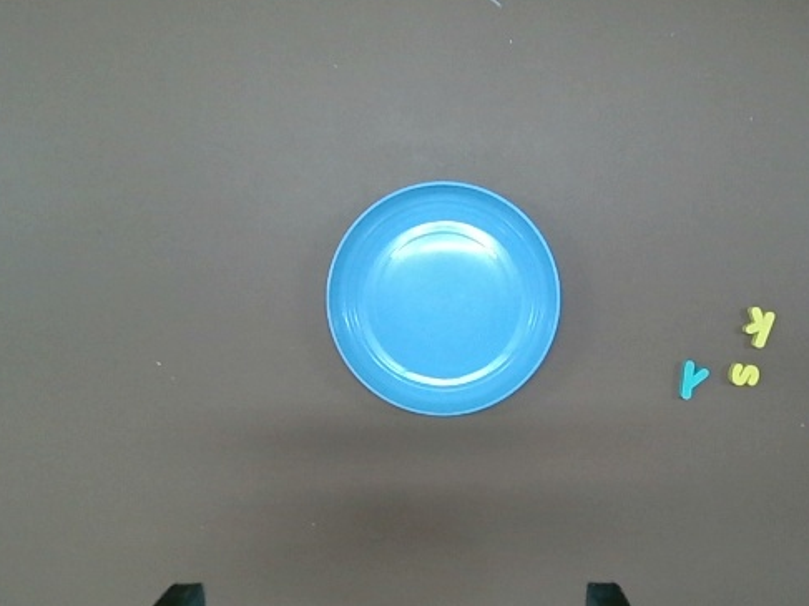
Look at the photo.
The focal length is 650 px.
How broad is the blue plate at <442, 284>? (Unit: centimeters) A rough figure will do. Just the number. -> 20
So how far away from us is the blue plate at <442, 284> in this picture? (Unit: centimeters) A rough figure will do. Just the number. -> 56
